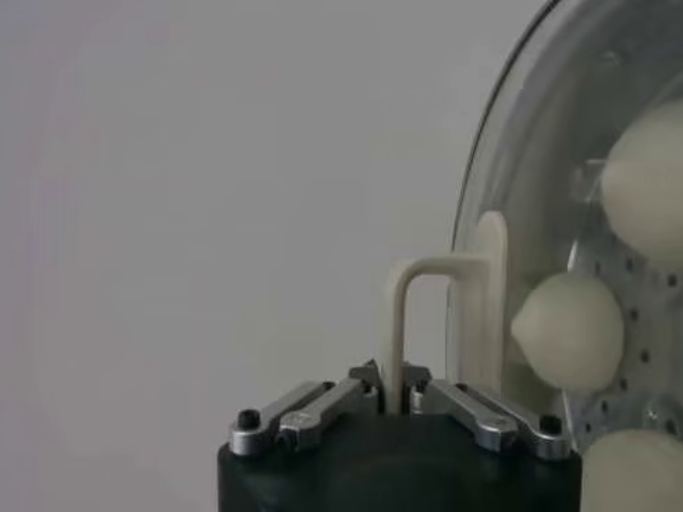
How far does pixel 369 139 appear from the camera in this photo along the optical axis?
49.4 centimetres

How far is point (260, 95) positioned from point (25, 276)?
304mm

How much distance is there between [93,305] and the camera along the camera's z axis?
0.494 m

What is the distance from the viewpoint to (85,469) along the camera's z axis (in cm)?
51.2

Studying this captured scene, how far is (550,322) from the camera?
256mm

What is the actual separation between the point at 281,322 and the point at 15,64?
0.359 meters

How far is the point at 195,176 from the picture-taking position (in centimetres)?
48.7

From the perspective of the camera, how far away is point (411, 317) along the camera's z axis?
52.7cm

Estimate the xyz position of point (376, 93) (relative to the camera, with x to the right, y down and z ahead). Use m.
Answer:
(0.038, -0.173, 0.487)

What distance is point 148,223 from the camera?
1.603ft

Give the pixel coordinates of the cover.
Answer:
(534, 167)

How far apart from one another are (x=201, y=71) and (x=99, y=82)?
9.8 centimetres

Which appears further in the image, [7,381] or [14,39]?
[7,381]

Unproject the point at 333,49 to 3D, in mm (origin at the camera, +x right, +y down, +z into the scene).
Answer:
(-8, -215, 479)

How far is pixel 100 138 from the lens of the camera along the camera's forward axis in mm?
472

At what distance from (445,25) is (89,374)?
1.752 ft
